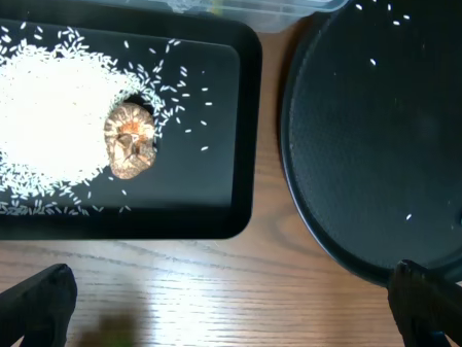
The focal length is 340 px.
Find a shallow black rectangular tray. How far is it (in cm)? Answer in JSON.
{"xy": [241, 131], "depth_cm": 32.3}
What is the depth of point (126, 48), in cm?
29.6
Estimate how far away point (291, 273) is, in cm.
35.4
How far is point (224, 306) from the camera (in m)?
0.341
